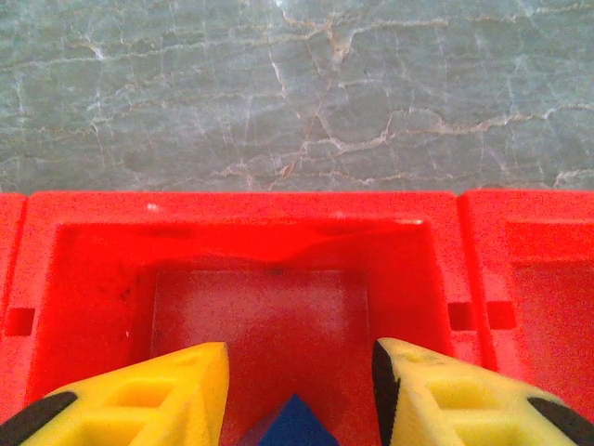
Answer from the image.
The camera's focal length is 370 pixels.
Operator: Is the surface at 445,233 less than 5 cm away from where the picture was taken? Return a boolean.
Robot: False
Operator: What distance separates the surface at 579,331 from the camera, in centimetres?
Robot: 16.7 cm
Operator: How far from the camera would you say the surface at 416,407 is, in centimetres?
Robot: 6.1 cm
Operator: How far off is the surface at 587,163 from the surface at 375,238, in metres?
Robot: 0.157 m
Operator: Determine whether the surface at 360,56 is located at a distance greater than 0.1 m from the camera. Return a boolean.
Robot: True
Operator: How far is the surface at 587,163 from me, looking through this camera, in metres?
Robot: 0.194 m
